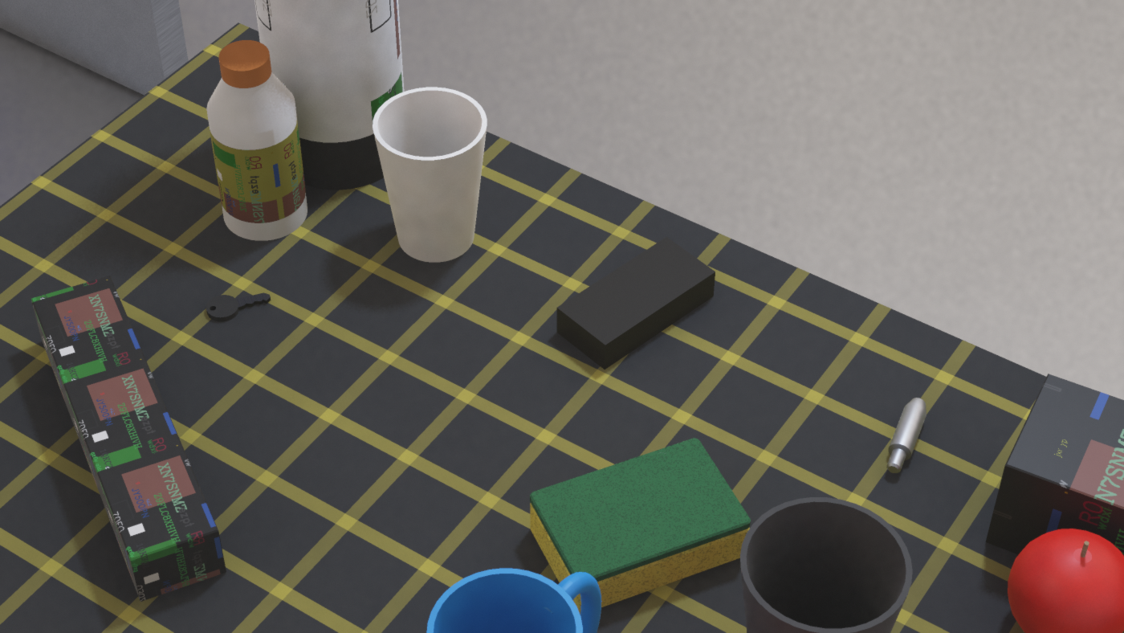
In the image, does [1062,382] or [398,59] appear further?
[398,59]

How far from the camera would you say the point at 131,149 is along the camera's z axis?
4.260 ft

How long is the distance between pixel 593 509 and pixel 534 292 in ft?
0.659

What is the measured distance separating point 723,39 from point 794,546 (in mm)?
1480

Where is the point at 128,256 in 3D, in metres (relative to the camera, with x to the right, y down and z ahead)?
(-0.271, -0.037, 1.226)

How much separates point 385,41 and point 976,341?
998 mm

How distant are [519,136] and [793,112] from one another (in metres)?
0.323

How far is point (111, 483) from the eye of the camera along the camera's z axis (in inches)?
41.29

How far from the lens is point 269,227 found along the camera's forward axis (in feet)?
4.036

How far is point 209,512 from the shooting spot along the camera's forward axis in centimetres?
103.5

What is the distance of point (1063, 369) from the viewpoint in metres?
2.002

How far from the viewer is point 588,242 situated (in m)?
1.238

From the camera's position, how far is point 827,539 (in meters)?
0.979

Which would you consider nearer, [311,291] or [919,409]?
[919,409]

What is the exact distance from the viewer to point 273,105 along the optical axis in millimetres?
1177

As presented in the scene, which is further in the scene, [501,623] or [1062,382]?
[1062,382]

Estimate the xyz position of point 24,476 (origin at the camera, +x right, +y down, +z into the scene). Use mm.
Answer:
(-301, 90, 1100)
